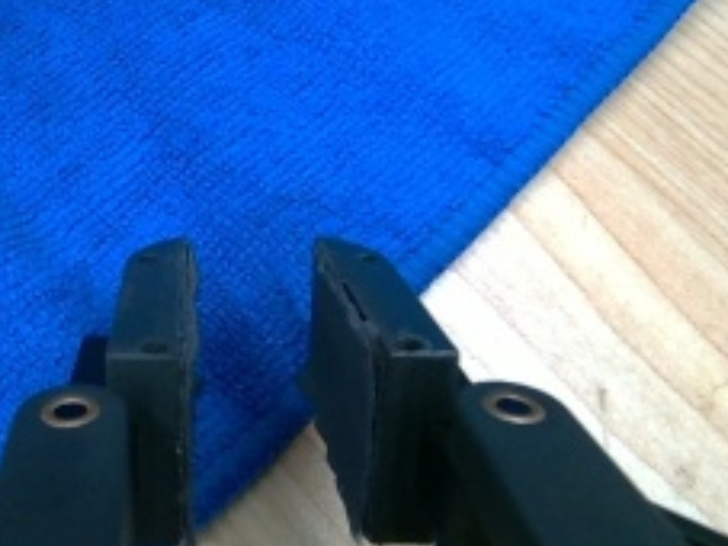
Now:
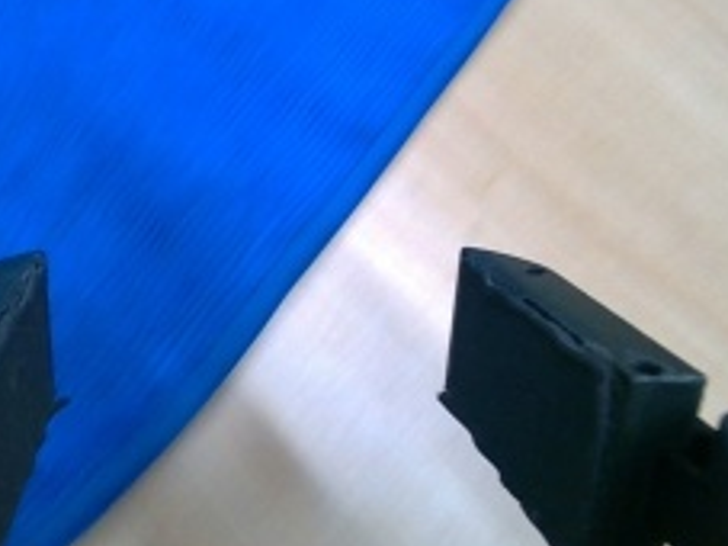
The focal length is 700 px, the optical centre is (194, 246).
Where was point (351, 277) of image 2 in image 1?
out of view
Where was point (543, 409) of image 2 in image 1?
on the gripper
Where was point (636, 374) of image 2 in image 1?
on the gripper
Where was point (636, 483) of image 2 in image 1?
on the gripper
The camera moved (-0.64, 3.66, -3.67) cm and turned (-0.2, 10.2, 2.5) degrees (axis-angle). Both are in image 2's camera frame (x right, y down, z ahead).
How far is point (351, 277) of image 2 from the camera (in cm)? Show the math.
Match in image 1: out of view, so can't triangulate
Depth by eye ~ 14.6 cm
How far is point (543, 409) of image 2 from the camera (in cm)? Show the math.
Match in image 1: it moves with the camera, so can't triangulate
Depth by eye ~ 7.5 cm
